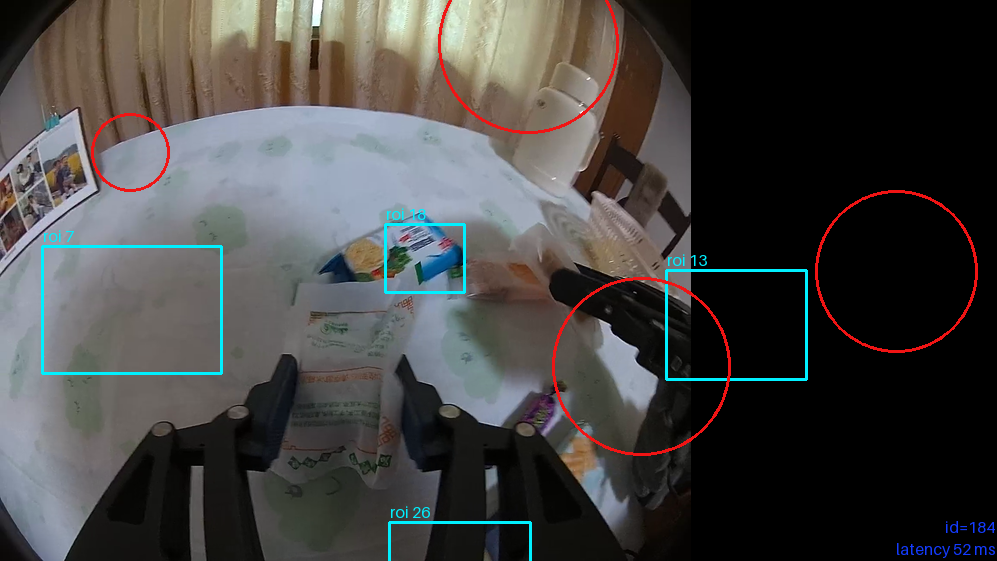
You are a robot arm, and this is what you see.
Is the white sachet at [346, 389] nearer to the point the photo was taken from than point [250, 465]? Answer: no
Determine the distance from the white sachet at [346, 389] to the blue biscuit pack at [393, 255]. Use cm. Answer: 8.9 cm
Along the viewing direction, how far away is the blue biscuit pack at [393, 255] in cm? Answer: 16.1 cm
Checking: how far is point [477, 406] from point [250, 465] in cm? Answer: 12.1 cm
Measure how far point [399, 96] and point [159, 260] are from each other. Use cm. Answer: 87.8 cm
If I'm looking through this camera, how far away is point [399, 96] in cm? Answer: 68.8 cm
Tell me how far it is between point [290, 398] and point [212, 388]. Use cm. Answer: 5.3 cm
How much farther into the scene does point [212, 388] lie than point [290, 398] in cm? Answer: 2.2 cm
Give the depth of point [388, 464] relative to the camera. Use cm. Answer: 9.1 cm
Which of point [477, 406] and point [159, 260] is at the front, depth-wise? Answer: point [477, 406]
